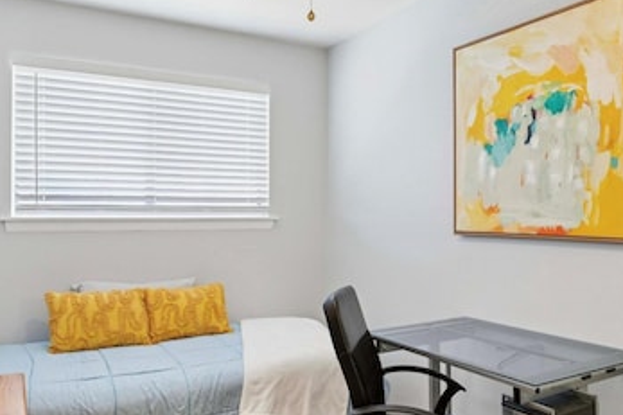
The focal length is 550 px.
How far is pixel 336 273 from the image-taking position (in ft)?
13.2

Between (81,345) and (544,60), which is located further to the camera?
(81,345)

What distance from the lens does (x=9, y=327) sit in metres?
3.21

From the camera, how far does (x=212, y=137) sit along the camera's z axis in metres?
3.84

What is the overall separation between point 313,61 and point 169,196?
4.87 ft

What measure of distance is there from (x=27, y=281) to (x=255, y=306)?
4.84 ft

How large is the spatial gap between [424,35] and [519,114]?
0.91 m

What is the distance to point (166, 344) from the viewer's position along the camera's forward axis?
10.3 ft

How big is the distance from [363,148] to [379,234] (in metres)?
0.61

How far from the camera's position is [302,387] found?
8.97ft

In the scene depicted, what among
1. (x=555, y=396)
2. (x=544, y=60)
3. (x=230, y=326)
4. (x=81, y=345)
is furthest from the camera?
(x=230, y=326)

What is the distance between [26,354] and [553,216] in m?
2.71

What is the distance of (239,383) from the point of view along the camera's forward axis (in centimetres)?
263

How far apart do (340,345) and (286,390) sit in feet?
2.79

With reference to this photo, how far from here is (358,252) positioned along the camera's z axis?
148 inches

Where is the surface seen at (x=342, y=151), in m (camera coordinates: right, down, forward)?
(0.22, -0.40, 4.00)

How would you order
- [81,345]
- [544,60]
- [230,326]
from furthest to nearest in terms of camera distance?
[230,326]
[81,345]
[544,60]

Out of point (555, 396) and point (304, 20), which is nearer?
point (555, 396)

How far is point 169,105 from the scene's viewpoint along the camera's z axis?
370 cm

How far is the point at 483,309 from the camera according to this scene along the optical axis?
9.10 feet

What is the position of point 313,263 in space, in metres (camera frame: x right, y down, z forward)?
(0.01, 0.43, 4.15)

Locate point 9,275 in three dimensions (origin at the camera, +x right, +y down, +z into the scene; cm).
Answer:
(-177, 40, 322)
